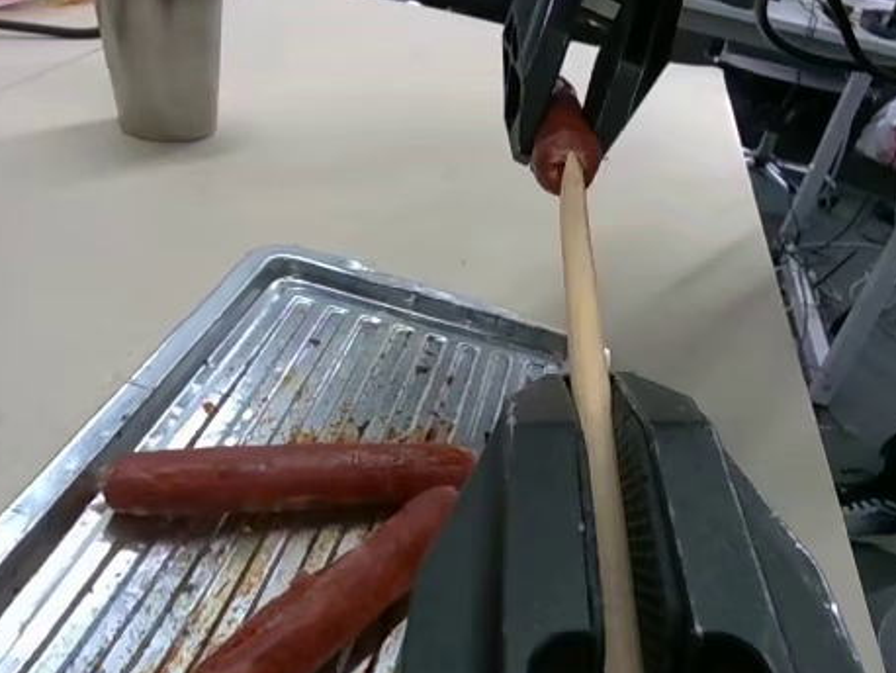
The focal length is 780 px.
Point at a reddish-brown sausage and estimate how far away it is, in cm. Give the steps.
Location: (263, 478)
Opposite edges: (287, 446), (290, 508)
Span in the image = sqrt((290 - 287)^2 + (508 - 446)^2) = 62 px
True span ≈ 1.7 cm
Depth = focal length * true span / span in the image = 780 * 1.7 / 62 = 21.4 cm
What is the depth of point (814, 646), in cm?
6.0
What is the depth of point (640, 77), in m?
0.199
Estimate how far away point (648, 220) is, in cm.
43.8
